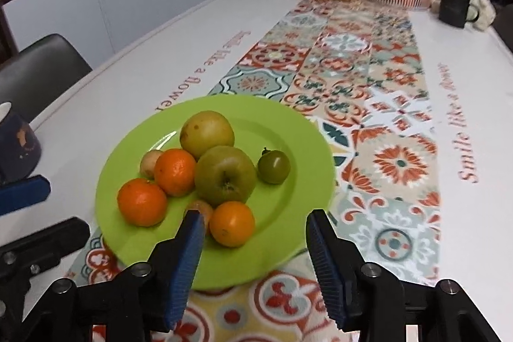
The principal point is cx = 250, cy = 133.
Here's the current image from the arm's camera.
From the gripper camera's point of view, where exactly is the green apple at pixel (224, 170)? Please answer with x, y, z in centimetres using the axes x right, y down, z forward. (-2.3, 2.1, 20.5)
